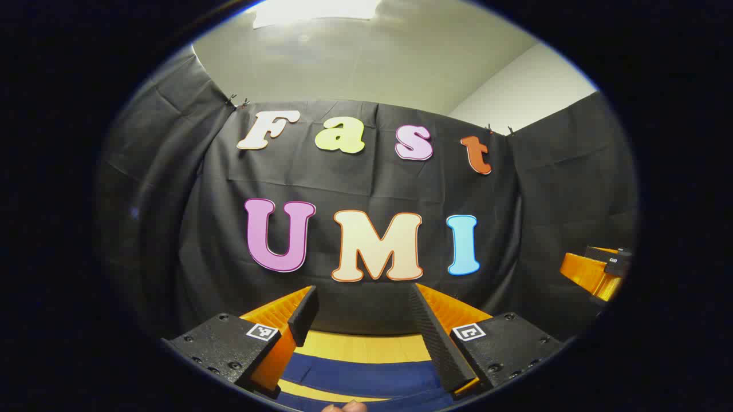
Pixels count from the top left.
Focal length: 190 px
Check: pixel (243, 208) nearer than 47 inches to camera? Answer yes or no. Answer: Yes.
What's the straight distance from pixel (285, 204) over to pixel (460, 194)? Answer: Looks like 30.0 inches.
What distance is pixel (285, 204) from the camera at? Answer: I'd say 27.2 inches.
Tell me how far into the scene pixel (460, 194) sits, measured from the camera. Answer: The depth is 29.7 inches.
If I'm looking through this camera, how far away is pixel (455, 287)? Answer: I'd say 27.4 inches.
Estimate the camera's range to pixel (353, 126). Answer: Roughly 32.7 inches from the viewpoint.
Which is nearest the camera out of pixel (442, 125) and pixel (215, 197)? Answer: I'd say pixel (215, 197).
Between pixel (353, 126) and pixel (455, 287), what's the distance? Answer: Best guess: 39.5 inches.
